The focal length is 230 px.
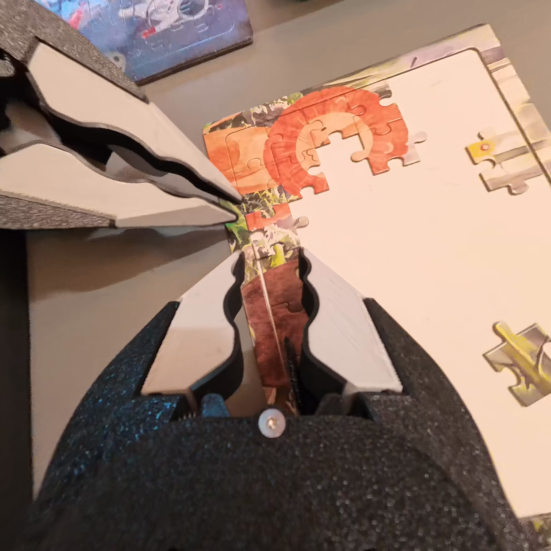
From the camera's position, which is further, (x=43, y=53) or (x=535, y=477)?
(x=535, y=477)

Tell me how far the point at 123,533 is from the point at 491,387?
17.3cm

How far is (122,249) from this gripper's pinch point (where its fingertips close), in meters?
0.119

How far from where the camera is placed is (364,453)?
1.83 inches

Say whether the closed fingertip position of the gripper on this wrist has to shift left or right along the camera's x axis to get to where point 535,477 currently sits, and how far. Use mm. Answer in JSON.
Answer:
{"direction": "right", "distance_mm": 135}

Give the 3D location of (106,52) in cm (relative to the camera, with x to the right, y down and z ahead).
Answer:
(-15.1, -19.9, 20.6)

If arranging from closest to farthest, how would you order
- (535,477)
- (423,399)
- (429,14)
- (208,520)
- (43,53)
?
(208,520) → (423,399) → (43,53) → (535,477) → (429,14)

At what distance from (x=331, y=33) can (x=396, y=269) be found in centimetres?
19.3

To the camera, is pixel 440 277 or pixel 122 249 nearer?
pixel 440 277

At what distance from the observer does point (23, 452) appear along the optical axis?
0.157m

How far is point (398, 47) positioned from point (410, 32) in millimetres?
15

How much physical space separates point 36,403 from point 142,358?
0.176m

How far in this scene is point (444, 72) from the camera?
163 millimetres

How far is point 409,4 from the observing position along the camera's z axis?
0.176m

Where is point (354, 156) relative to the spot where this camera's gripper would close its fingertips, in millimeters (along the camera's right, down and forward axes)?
(57, -68, 11)

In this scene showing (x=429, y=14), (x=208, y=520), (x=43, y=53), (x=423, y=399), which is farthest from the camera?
(x=429, y=14)

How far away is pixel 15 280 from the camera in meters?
0.179

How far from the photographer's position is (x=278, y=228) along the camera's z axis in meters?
0.163

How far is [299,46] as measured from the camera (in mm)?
184

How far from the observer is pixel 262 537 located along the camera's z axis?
0.037 meters

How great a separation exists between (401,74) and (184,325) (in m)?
0.224

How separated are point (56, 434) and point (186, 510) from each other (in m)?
0.194

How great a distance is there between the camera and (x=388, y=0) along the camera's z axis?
0.588ft

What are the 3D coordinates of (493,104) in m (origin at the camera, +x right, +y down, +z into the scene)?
(0.147, -0.115, 0.155)

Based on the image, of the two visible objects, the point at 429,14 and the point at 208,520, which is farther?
the point at 429,14

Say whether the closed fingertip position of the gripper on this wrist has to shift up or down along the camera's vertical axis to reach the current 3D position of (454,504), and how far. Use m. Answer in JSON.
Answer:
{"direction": "down", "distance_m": 0.055}

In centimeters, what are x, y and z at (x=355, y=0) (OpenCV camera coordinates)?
(6.3, -21.9, 18.4)
